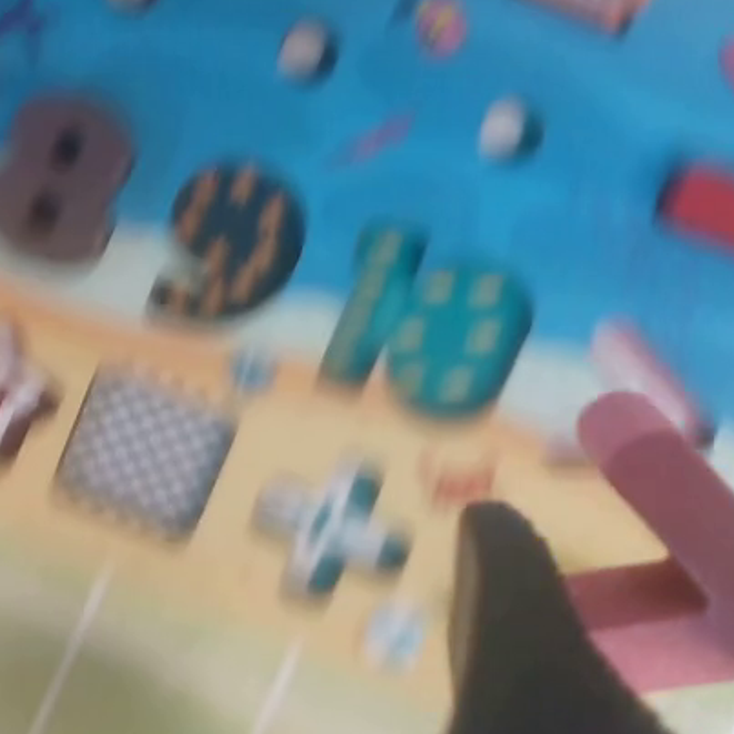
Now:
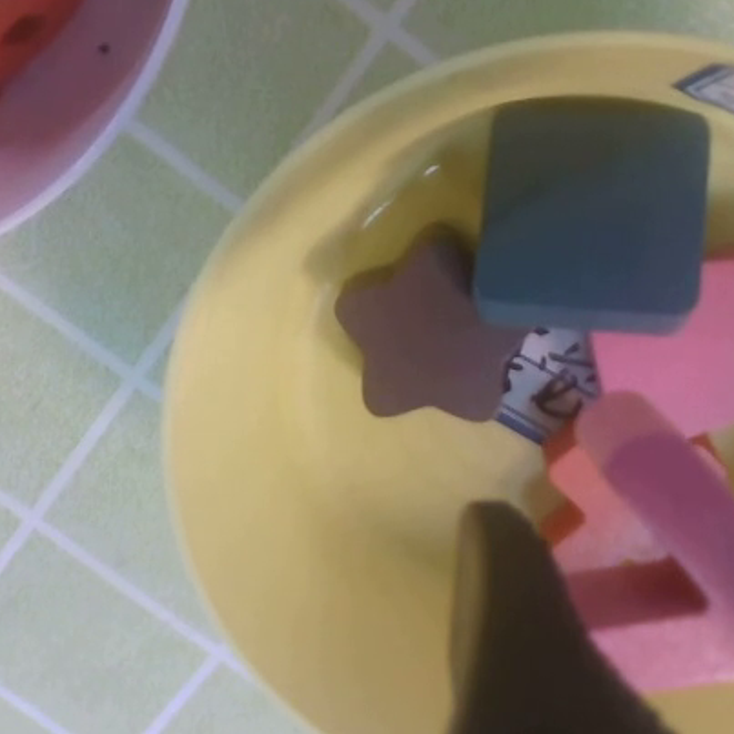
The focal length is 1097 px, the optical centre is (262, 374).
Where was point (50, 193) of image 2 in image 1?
out of view
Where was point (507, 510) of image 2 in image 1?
on the gripper
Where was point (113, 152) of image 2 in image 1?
out of view
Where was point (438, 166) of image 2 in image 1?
out of view
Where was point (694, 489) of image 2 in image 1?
moved
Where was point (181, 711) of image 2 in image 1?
out of view
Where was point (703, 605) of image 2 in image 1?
moved
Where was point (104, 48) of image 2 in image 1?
out of view
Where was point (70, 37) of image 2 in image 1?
out of view
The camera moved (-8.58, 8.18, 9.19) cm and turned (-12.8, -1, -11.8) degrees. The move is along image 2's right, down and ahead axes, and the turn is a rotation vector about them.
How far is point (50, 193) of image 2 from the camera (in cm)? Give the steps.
In image 1: out of view, so can't triangulate
Depth ≈ 15.6 cm
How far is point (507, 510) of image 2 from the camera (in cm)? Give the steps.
In image 1: it moves with the camera, so can't triangulate
Depth ≈ 11.1 cm
